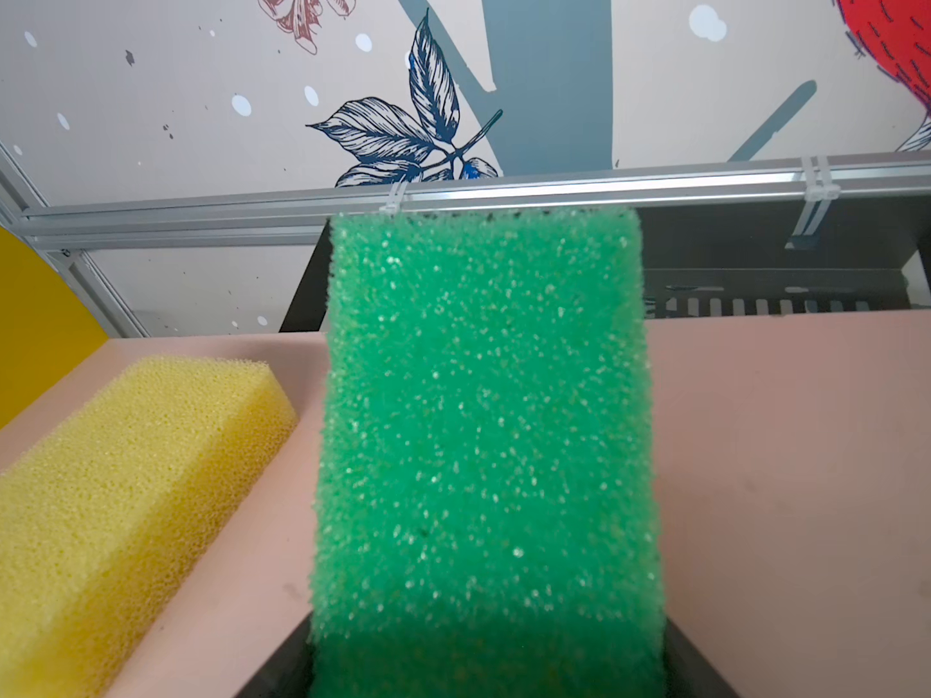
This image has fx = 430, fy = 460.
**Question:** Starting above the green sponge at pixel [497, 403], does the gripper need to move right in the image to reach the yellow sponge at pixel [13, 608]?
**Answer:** No.

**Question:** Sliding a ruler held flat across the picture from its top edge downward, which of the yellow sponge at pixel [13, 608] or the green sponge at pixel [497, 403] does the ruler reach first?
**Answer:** The green sponge.

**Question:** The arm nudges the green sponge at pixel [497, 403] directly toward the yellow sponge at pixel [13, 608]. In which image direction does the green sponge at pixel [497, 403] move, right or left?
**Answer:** Left.

